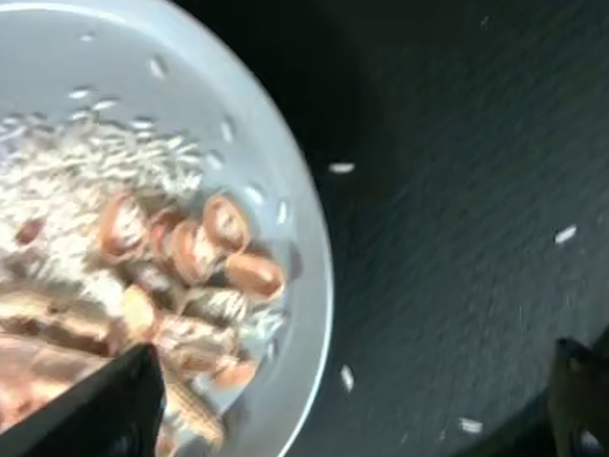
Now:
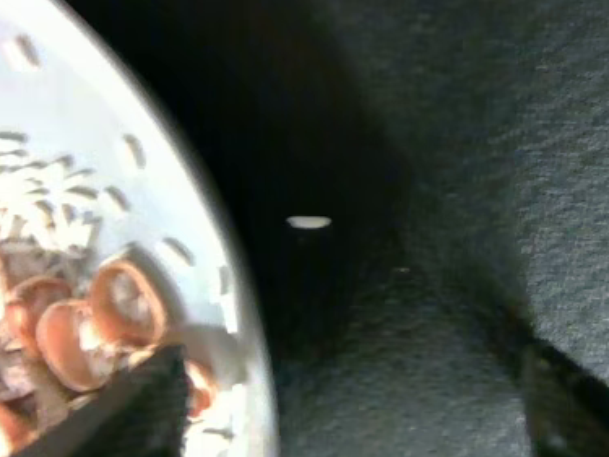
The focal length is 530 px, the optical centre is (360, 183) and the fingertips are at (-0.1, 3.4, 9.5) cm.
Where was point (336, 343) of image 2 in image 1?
[358, 247]
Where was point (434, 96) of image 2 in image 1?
[413, 89]
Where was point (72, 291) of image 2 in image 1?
[186, 219]
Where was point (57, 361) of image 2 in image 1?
[182, 263]
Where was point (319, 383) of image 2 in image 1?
[347, 274]
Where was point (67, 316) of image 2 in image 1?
[188, 233]
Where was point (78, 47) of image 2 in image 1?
[203, 62]
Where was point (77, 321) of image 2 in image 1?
[194, 237]
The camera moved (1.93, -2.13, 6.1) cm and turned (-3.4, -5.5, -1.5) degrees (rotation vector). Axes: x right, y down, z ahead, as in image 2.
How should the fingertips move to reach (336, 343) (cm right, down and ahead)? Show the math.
Same point in image 1: (358, 247)
Lens distortion: small
Corrected for the turn = (358, 247) rotated by (3.4, 5.5, 1.5) degrees = (408, 216)
Disparity in y = 216 - 343 = -127 px
Pixels from centre = 216 - 183 = 33 px
Depth = (focal length × move down - pixels from centre × move ahead) / disparity = (530 × (-2.13) - 33 × 6.1) / (-127) = (-1128.9 - 201.3) / (-127) = -1330.2 / (-127) = 10.5 cm
Right of the camera = (x - centre x) × depth / focal length = (336 - 360) × 10.5 / 530 = -0.5 cm
Down from the camera = (y - centre y) × depth / focal length = (343 - 183) × 10.5 / 530 = 3.2 cm
Offset = (right, down, depth) - fingertips = (-0.5, 3.2, 10.5) - (-0.1, 3.4, 9.5) = (-0.4, -0.2, 1.0) cm
Between the fingers? maybe
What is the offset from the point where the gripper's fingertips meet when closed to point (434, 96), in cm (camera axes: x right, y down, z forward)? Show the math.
Same point in image 1: (413, 89)
Lens distortion: small
Corrected for the turn = (413, 89) rotated by (3.4, 5.5, 1.5) degrees = (469, 57)
Disparity in y = 57 - 96 = -39 px
Pixels from centre = 57 - 183 = -126 px
Depth = (focal length × move down - pixels from centre × move ahead) / disparity = (530 × (-2.13) - (-126) × 6.1) / (-39) = (-1128.9 - (-768.6)) / (-39) = -360.3 / (-39) = 9.2 cm
Right of the camera = (x - centre x) × depth / focal length = (434 - 360) × 9.2 / 530 = 1.3 cm
Down from the camera = (y - centre y) × depth / focal length = (96 - 183) × 9.2 / 530 = -1.5 cm
Offset = (right, down, depth) - fingertips = (1.3, -1.5, 9.2) - (-0.1, 3.4, 9.5) = (1.4, -4.9, -0.3) cm
Between the fingers? no
